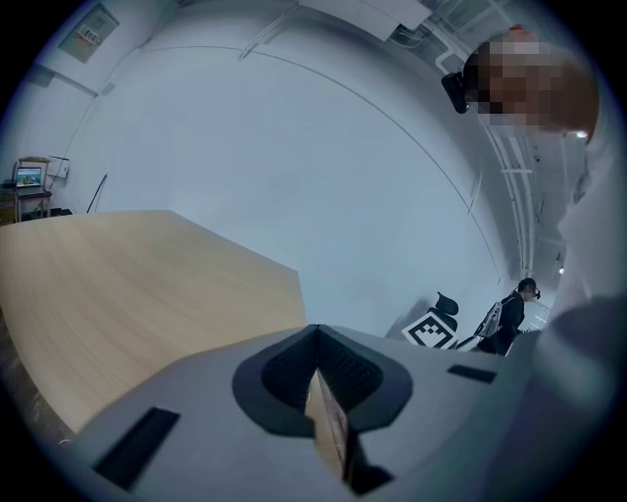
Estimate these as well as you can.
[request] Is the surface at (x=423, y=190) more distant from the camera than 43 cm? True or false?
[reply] True
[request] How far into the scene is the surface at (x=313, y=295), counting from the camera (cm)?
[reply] Around 103.9 cm.
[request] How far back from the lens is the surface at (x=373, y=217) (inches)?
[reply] Estimated at 38.0 in.
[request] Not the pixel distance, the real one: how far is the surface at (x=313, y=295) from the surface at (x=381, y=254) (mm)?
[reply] About 589 mm apart.
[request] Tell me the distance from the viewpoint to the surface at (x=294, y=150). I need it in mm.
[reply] The camera is 793 mm from the surface at (x=294, y=150).
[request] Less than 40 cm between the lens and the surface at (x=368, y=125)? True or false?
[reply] False
